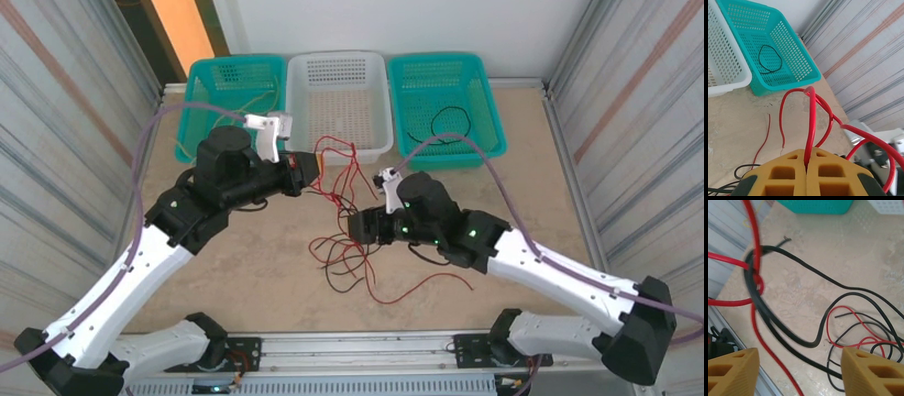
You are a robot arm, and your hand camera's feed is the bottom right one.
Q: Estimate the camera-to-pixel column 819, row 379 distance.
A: approx. 29.9 cm
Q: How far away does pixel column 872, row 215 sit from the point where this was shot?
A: approx. 35.6 cm
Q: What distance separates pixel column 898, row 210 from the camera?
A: approx. 30.4 cm
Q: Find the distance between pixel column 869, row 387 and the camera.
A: approx. 5.8 cm
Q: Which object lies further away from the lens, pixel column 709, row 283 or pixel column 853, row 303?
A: pixel column 709, row 283
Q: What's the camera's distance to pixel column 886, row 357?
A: approx. 25.7 cm
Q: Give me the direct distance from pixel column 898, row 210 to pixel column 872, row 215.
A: approx. 6.1 cm
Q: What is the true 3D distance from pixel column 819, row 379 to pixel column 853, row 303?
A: approx. 15.7 cm
